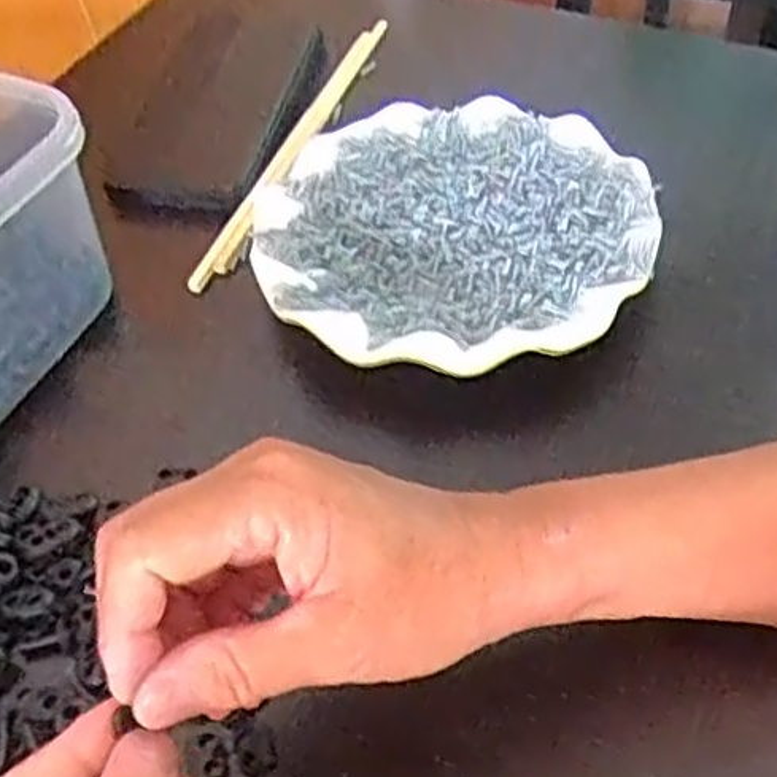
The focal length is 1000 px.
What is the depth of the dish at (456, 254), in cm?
46.9
